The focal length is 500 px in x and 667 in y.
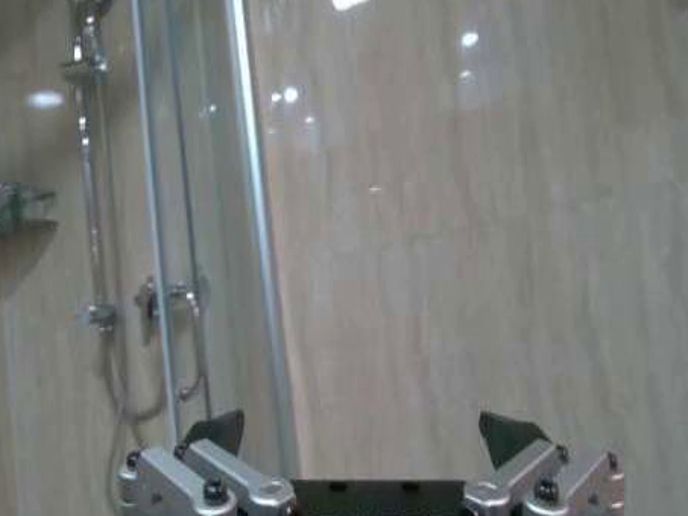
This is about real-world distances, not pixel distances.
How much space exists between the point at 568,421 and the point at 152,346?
1071 mm

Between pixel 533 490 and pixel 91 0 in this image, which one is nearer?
pixel 533 490

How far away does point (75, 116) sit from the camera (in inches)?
56.22

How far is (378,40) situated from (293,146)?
0.986ft

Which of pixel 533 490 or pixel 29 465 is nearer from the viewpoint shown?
pixel 533 490

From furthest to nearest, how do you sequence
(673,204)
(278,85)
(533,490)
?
1. (278,85)
2. (673,204)
3. (533,490)

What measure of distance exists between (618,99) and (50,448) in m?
1.653

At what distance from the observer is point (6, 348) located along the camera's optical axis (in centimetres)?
144.1

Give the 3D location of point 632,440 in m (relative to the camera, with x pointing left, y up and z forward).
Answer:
(-0.659, -0.313, 1.135)

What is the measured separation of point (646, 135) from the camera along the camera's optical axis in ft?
3.786

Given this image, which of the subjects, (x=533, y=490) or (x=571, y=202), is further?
(x=571, y=202)

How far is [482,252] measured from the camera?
3.997ft

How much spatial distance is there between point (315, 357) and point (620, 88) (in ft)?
2.889

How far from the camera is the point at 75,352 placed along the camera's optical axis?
4.600ft

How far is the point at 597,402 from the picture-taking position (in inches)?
45.40

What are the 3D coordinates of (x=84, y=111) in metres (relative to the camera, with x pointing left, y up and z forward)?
(0.747, 0.316, 1.413)

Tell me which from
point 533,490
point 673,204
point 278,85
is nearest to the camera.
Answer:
point 533,490

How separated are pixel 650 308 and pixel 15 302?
1696mm

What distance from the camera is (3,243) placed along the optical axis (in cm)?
145.1

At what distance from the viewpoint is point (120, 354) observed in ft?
4.514

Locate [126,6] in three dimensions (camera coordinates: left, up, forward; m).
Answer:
(0.616, 0.535, 1.398)

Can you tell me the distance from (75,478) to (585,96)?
1.546m

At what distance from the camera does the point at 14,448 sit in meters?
1.422
